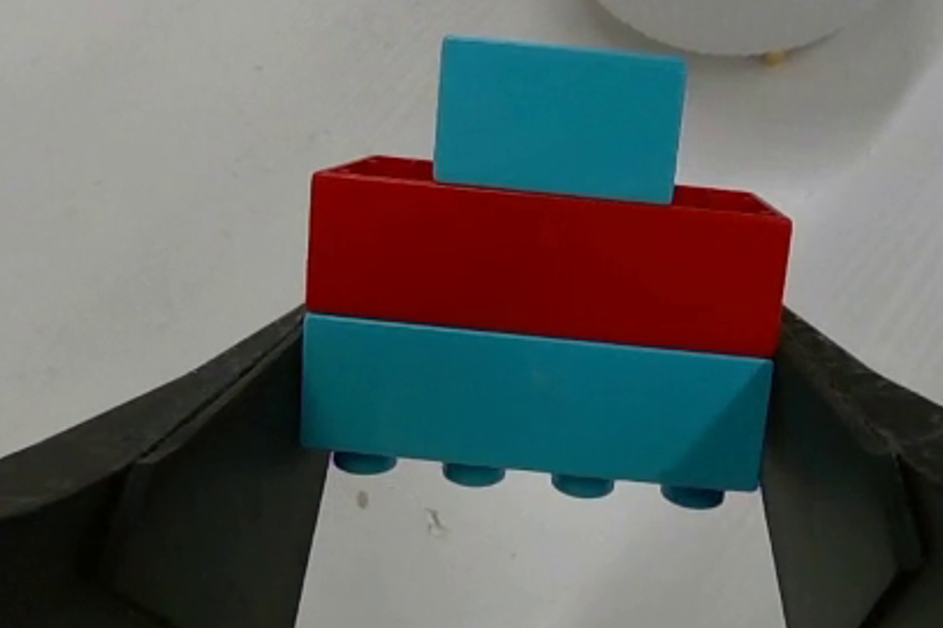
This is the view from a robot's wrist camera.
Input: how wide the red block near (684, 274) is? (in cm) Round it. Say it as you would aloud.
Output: Two centimetres
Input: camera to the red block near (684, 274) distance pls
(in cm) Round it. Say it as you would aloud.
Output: Twelve centimetres
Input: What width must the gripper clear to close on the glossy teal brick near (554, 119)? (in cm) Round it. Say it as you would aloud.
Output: Two centimetres
